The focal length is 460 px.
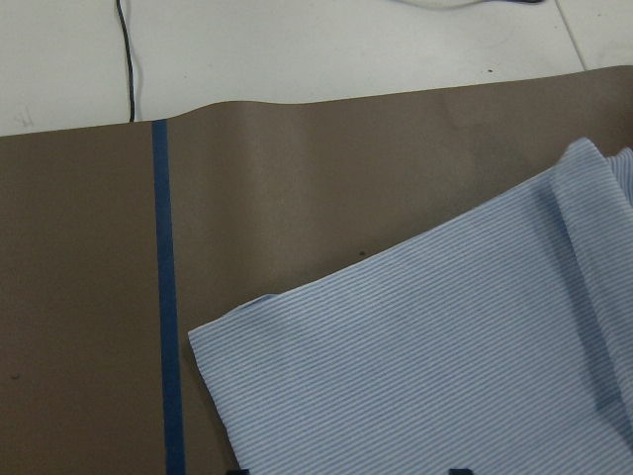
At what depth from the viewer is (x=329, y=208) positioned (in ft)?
0.980

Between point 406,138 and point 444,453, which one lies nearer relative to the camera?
point 444,453

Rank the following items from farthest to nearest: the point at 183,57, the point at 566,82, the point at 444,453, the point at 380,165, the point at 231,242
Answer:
the point at 183,57, the point at 566,82, the point at 380,165, the point at 231,242, the point at 444,453

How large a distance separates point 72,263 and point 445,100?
0.891 feet

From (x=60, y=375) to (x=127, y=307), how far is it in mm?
51

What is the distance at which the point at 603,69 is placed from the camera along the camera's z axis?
0.342 metres

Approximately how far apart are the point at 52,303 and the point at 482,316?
0.840 feet

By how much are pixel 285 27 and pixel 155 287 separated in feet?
1.025

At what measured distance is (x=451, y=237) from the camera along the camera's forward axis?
291mm

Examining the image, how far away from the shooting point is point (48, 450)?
0.807ft

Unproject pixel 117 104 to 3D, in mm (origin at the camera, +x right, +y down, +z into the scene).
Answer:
(-186, -127, 428)

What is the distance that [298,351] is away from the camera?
0.872ft

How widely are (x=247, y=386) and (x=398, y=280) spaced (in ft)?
0.353

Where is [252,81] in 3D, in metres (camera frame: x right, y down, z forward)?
(-0.061, -0.151, 0.439)

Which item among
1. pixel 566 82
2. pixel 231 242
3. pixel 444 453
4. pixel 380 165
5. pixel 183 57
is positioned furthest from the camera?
pixel 183 57

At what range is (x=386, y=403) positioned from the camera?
25.8cm

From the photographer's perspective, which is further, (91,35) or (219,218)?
(91,35)

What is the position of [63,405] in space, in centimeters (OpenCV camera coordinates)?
(-14.0, 9.1, 25.4)

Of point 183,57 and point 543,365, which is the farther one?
point 183,57

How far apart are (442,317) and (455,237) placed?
52 mm

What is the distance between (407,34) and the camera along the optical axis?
464mm

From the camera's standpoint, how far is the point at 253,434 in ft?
0.821

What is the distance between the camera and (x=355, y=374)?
0.862ft
